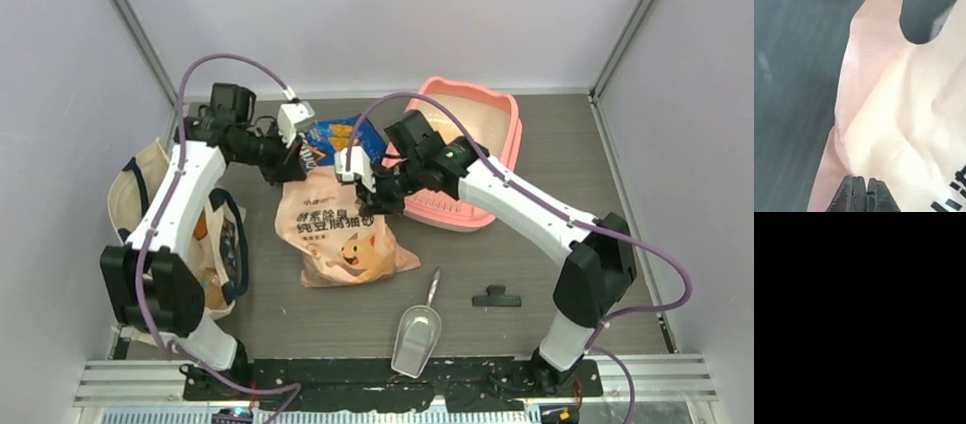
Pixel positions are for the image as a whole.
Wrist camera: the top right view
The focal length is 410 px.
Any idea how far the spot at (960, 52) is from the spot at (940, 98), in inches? Around 0.8 inches, point to point.
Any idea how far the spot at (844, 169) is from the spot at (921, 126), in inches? Around 1.4 inches, point to point.
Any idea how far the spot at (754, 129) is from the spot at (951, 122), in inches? Around 7.5 inches, point to point.
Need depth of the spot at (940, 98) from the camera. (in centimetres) The spot at (940, 98) sits about 16.9 centimetres away.
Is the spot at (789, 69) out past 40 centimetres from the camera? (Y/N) N
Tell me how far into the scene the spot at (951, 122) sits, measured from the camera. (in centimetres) The spot at (951, 122) sits about 16.7 centimetres away.
